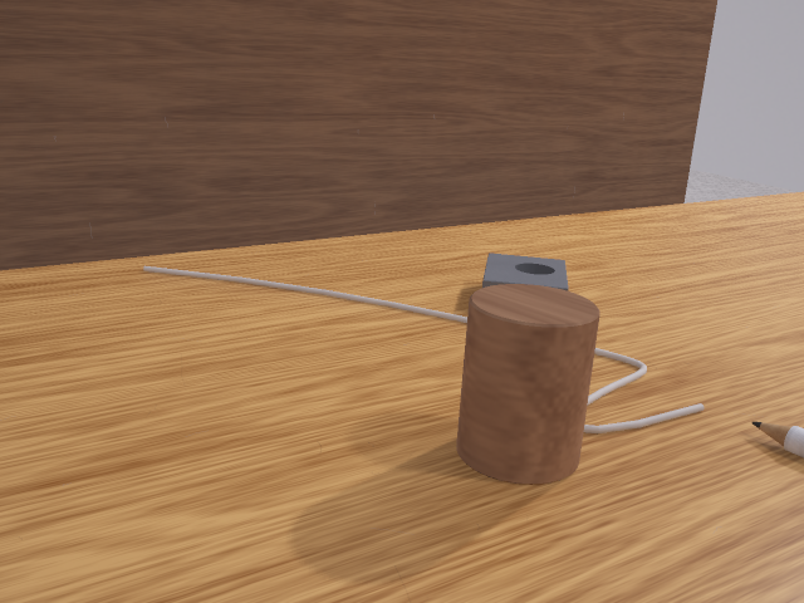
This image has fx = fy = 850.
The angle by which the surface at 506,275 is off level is 1 deg.
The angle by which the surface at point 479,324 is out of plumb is 0 deg.
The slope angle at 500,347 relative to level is 90 deg.
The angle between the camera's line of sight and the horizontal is 18 deg.
